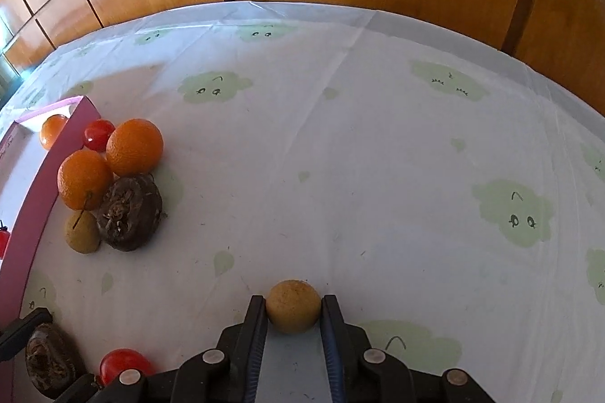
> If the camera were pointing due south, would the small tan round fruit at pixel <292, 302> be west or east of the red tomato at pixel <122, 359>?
west
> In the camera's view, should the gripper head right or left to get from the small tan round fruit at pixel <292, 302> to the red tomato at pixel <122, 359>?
left
